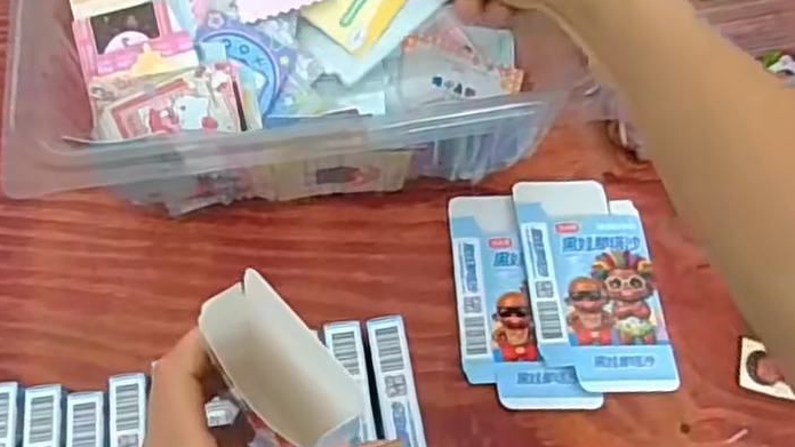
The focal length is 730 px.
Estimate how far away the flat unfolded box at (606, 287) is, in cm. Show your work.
Opposite edges: (573, 181), (614, 393)
Actual span ≈ 14.2 cm
Span in the image = √((614 - 573)² + (393 - 181)²) = 216 px
Depth = focal length × actual span / span in the image = 730 × 14.2 / 216 = 48.0 cm
